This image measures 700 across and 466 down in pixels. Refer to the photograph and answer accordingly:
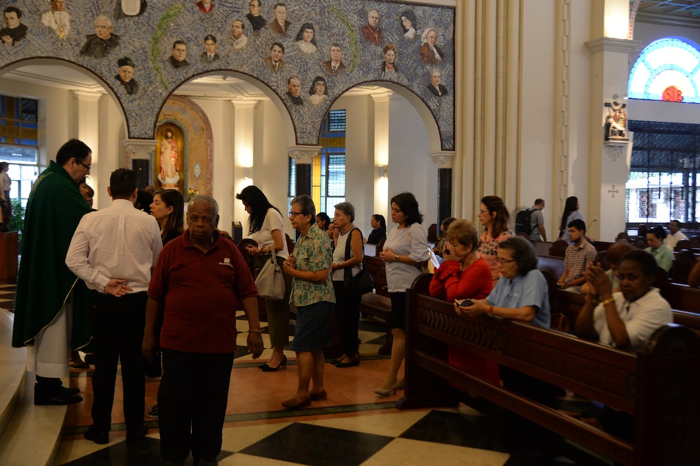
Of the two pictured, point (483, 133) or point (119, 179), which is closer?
point (119, 179)

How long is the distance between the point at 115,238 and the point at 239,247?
4001 mm

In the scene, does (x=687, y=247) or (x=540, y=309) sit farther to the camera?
(x=687, y=247)

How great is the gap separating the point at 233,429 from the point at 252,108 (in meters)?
14.8

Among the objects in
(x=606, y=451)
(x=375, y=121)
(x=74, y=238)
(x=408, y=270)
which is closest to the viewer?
(x=606, y=451)

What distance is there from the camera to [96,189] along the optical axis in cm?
1698

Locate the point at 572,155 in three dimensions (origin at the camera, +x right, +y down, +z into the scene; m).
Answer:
(4.57, -1.59, 13.48)

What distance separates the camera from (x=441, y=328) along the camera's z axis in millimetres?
4500

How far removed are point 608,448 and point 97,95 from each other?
1660cm

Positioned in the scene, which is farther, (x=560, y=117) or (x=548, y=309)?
(x=560, y=117)

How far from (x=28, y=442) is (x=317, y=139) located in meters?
9.26

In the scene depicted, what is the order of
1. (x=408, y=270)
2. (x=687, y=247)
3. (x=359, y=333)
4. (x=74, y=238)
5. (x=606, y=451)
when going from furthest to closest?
(x=687, y=247), (x=359, y=333), (x=408, y=270), (x=74, y=238), (x=606, y=451)

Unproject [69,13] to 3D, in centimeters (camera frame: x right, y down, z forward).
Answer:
(-452, -354, 1058)

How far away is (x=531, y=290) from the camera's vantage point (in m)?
3.80

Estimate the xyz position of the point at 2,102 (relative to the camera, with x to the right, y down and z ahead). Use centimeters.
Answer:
(-831, -313, 1570)

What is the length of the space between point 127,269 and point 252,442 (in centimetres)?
129

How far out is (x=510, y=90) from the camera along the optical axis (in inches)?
513

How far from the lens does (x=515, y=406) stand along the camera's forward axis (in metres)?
3.69

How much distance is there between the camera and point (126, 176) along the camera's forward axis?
3906mm

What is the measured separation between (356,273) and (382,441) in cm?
206

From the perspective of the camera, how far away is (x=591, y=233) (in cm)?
1377

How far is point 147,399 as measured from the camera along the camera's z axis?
4.87 metres

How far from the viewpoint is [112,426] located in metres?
4.27
